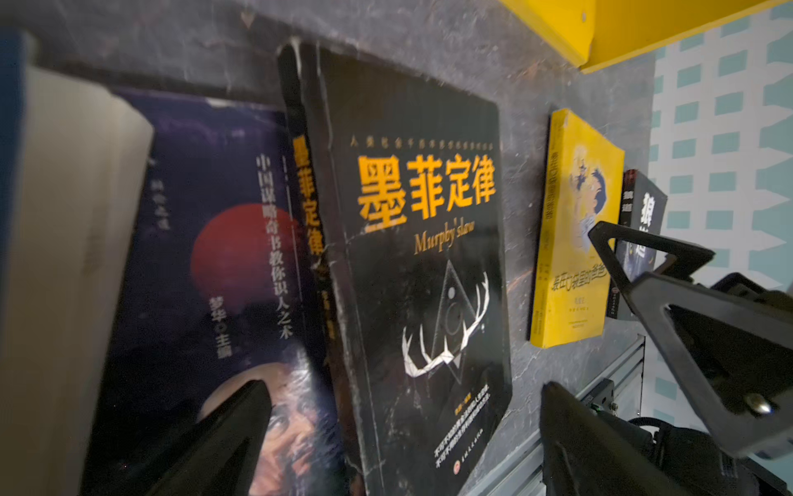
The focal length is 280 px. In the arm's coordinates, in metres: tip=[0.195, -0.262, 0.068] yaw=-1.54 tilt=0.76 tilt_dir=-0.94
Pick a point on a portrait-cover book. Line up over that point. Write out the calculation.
Portrait-cover book: pixel (205, 265)
Spot straight below the gripper: (367, 374)
Error right in the image ≈ -0.050 m
Error up in the image ≈ 0.043 m
Image right, in the arm's axes = (cos(yaw), sin(yaw)) = (cos(-1.54), sin(-1.54)) = (0.031, -1.000)
Image up, in the arm's axes = (-sin(yaw), cos(yaw)) = (1.000, 0.031)
Move = error right * image right + error up * image up = -0.050 * (0.031, -1.000) + 0.043 * (1.000, 0.031) = (0.041, 0.051) m
New position = tip + move = (0.195, -0.262) + (0.041, 0.051) = (0.236, -0.211) m
Distance to move = sqrt(0.041^2 + 0.051^2) = 0.065 m
Lined up before moving (within 0.02 m)? 0.065 >= 0.02, so no
